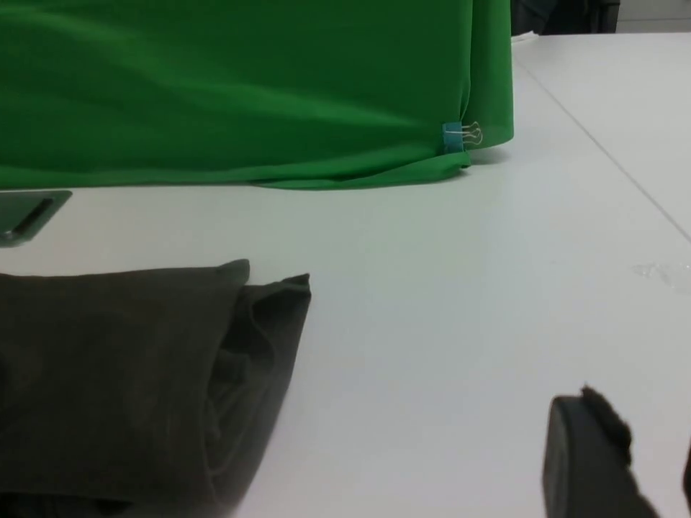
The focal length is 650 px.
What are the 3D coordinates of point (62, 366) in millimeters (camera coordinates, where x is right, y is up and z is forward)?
(-162, -62, 391)

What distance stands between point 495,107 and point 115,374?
467mm

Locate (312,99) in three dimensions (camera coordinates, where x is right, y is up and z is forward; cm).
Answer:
(-3.3, 15.8, 65.5)

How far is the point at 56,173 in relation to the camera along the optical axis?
69.3cm

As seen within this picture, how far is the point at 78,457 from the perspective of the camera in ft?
1.060

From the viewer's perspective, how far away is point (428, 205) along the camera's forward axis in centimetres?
62.1

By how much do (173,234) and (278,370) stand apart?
231mm

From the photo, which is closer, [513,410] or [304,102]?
[513,410]

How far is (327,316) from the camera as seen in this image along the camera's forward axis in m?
0.468

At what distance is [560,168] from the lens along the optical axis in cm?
67.8

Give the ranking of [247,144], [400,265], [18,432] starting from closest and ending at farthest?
1. [18,432]
2. [400,265]
3. [247,144]

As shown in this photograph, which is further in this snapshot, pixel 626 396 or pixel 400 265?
pixel 400 265

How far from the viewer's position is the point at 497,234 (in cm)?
56.1

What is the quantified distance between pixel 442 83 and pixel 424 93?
0.020 metres

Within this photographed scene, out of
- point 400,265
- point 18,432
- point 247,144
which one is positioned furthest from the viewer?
point 247,144

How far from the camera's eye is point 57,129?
2.208 feet

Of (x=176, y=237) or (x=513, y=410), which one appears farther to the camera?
(x=176, y=237)

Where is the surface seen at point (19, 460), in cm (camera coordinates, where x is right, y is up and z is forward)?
(-15.7, -9.7, 33.0)

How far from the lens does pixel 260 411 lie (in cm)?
38.0

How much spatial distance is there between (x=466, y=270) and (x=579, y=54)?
75.7cm

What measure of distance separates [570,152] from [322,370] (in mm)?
445

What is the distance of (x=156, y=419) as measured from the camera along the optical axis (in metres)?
0.336

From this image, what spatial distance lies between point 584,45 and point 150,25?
32.37 inches
